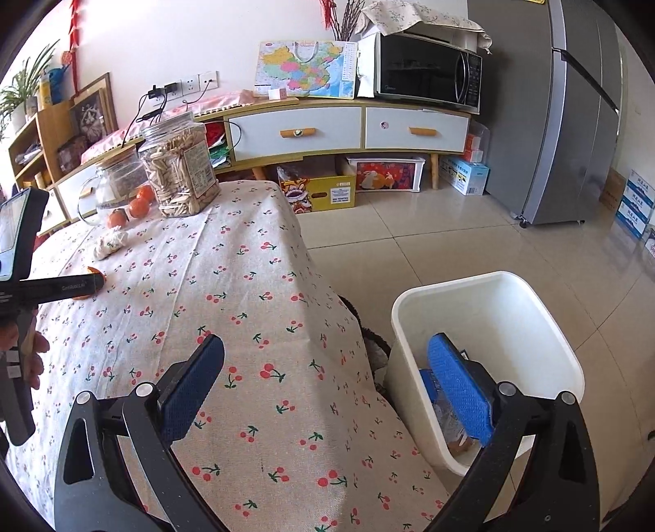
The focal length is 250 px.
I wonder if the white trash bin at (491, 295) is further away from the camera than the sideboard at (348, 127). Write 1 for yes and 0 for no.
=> 0
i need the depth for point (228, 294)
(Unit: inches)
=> Approx. 8.7 inches
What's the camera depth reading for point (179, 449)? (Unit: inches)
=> Approx. 4.4 inches
